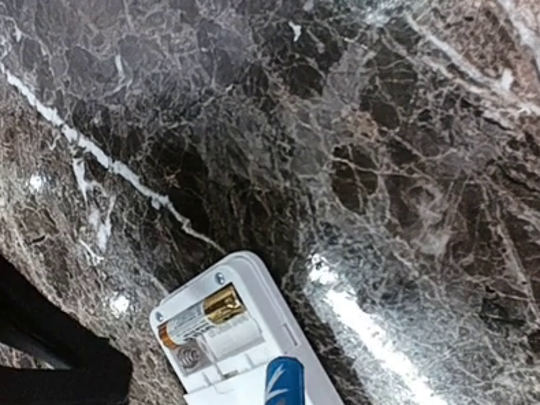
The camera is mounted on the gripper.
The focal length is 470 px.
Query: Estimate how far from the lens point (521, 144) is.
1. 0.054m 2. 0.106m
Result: 2
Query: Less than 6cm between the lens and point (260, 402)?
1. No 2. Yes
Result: 1
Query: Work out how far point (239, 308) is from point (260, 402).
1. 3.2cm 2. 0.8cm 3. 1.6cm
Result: 1
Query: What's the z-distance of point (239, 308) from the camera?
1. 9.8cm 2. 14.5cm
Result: 2
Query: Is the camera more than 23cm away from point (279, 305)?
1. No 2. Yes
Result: 1
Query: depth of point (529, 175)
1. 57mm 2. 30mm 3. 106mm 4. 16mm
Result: 3
